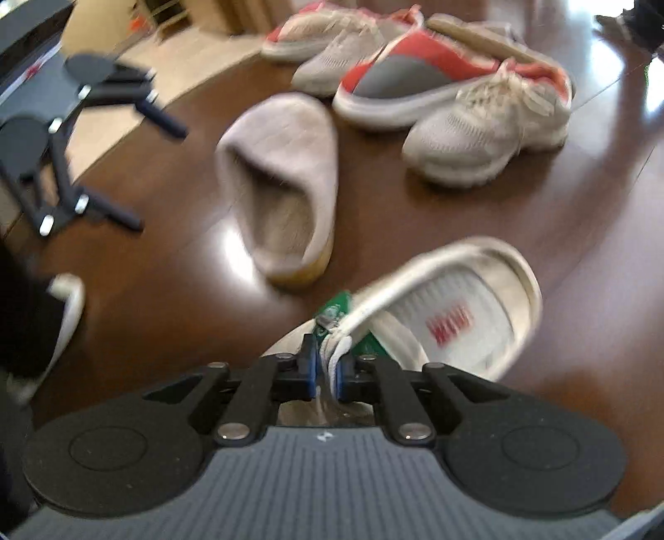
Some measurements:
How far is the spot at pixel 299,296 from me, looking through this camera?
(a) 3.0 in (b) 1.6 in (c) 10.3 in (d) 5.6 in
c
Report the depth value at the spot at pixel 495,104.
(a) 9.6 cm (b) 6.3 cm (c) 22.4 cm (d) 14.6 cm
c
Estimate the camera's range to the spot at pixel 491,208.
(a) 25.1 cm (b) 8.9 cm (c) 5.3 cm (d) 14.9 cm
a
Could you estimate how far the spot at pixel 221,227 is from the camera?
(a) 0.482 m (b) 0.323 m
b
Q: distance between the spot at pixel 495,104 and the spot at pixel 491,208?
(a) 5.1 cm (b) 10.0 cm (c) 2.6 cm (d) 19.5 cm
b
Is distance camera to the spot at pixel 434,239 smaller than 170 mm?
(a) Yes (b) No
b
